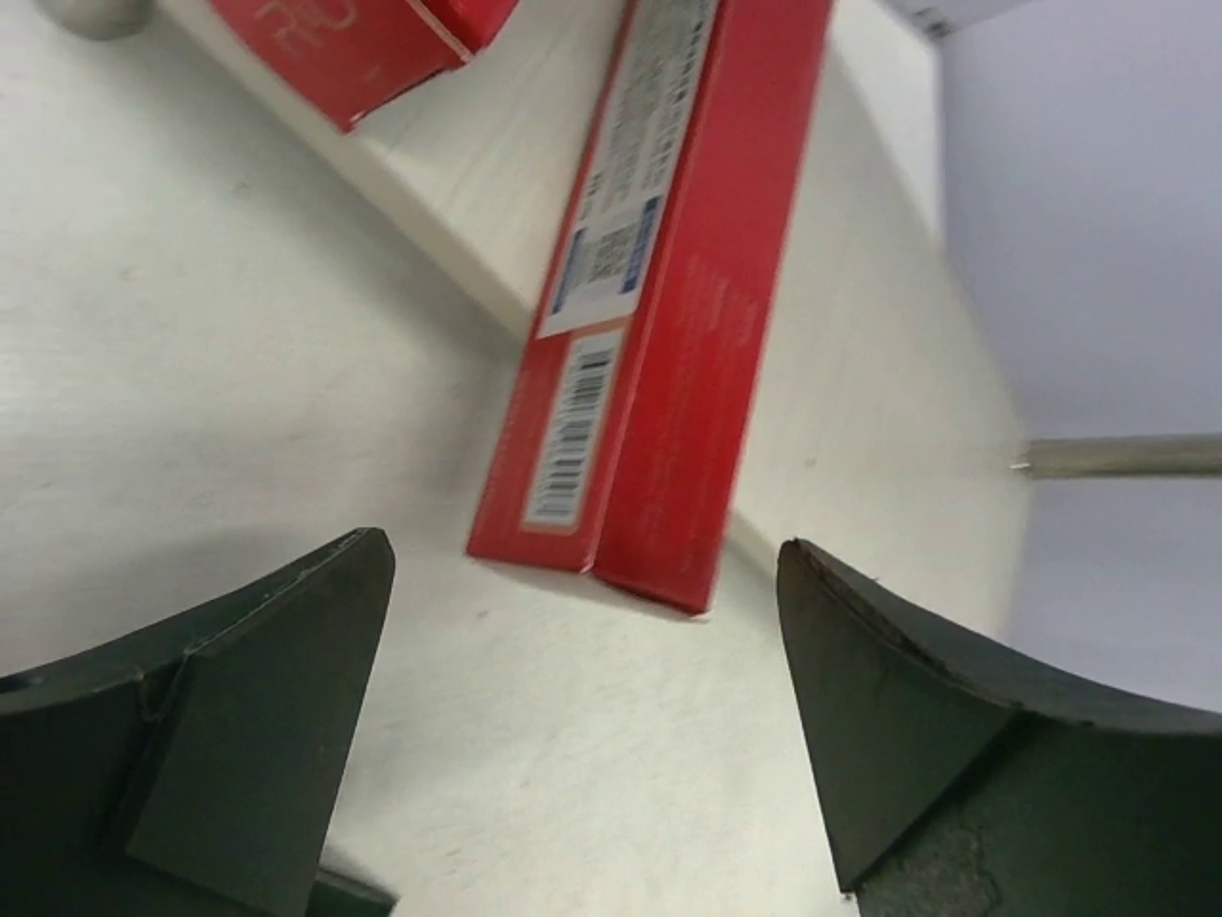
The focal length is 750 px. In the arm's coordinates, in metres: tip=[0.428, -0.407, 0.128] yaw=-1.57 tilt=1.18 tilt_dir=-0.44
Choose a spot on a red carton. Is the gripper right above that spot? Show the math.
Red carton: pixel (621, 438)
Where the gripper would land: (581, 553)
Error right in the picture ≈ 0.005 m
Error up in the picture ≈ 0.023 m
Picture right, in the arm's axes = (cos(yaw), sin(yaw)) = (cos(-1.57), sin(-1.57)) = (0.001, -1.000)
Picture up, in the arm's axes = (-sin(yaw), cos(yaw)) = (1.000, 0.001)
Move = error right * picture right + error up * picture up = 0.005 * (0.001, -1.000) + 0.023 * (1.000, 0.001) = (0.023, -0.005) m
Target = tip + move = (0.428, -0.407) + (0.023, -0.005) = (0.451, -0.412) m
Length of the move = sqrt(0.023^2 + (-0.005)^2) = 0.024 m
Lined up (within 0.02 m)? 0.024 >= 0.02, so no
